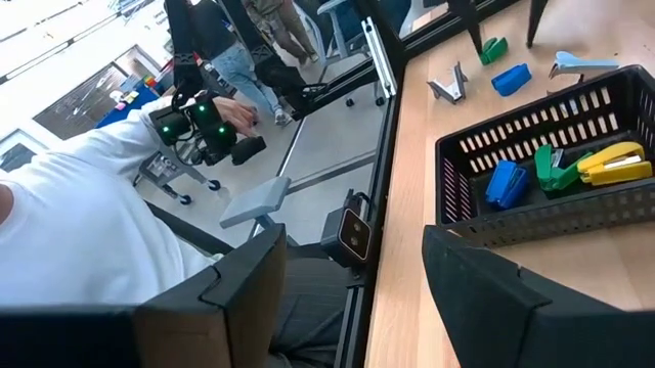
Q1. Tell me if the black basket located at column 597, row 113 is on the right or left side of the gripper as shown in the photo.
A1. right

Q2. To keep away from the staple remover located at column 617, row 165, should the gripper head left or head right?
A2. left

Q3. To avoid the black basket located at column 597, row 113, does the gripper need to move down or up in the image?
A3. down

